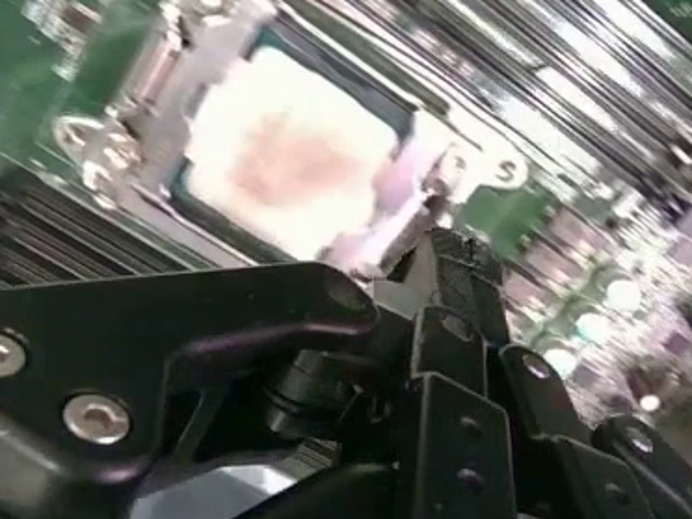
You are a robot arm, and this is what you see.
[request] I'd like the distance from the camera to the surface at column 467, row 173. I need it in metres. Leave out the unit.
[reply] 0.185
[request] Would you say the surface at column 60, row 477 or the surface at column 490, row 170 is farther from the camera?
[reply] surface at column 490, row 170
[request] distance from the surface at column 71, row 503 to the surface at column 467, row 173 (metres)? Leave out the unit.
[reply] 0.138
[request] camera to the surface at column 659, row 19 distance pls
I need it in metres. Leave out the unit.
[reply] 0.168
